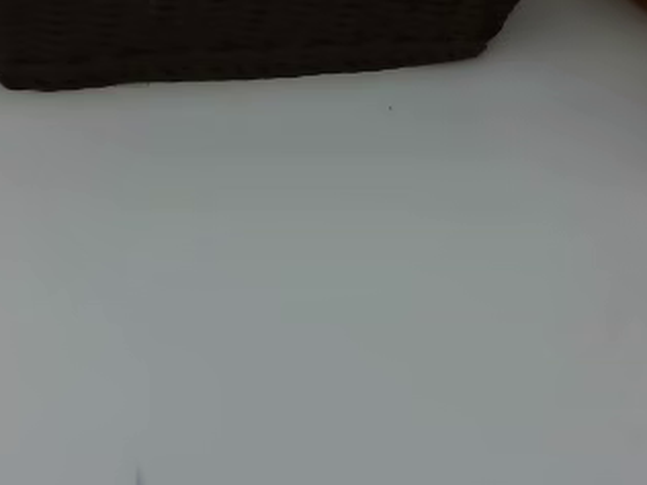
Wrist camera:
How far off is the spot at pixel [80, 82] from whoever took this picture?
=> 53.7 centimetres
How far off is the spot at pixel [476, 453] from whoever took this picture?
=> 45.2 centimetres
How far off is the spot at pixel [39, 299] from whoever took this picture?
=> 46.3 centimetres
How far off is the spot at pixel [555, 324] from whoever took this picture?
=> 50.2 centimetres
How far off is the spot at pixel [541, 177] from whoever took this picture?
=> 56.0 centimetres
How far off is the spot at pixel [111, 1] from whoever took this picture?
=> 49.6 centimetres
